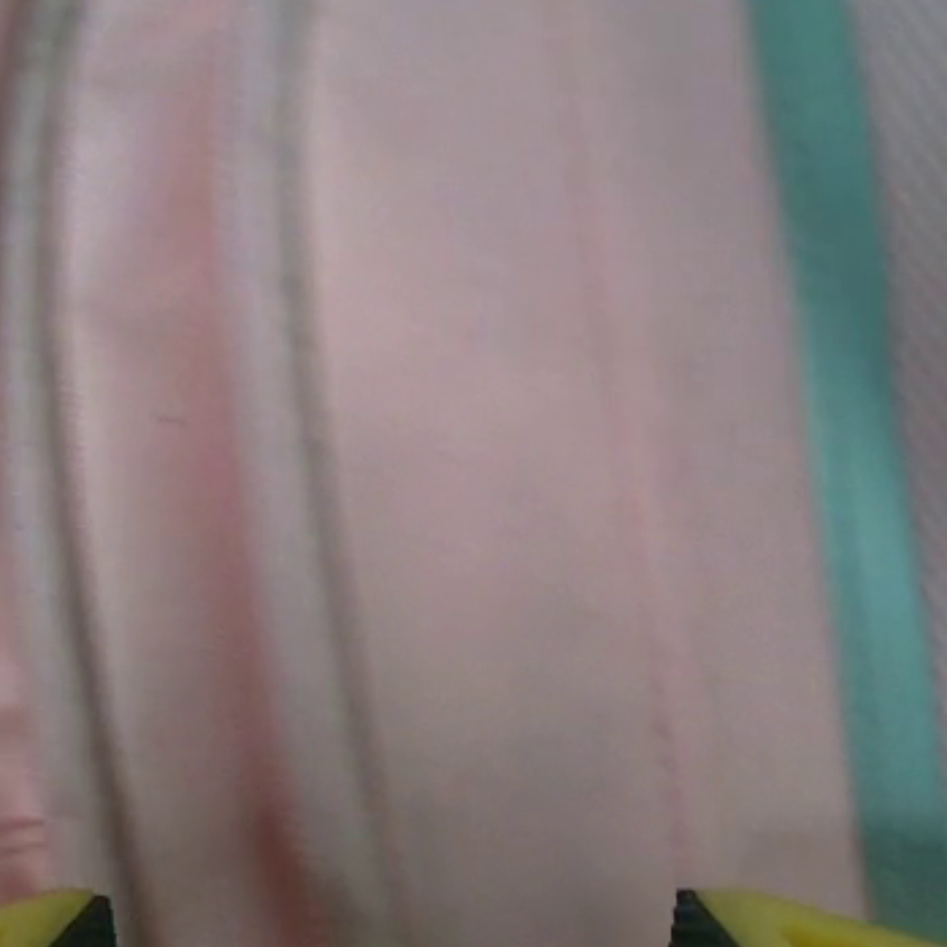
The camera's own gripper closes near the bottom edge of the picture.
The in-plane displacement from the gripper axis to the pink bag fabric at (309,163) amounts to 8 millimetres to the left and 61 millimetres up.
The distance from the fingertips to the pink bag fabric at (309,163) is 72 millimetres.
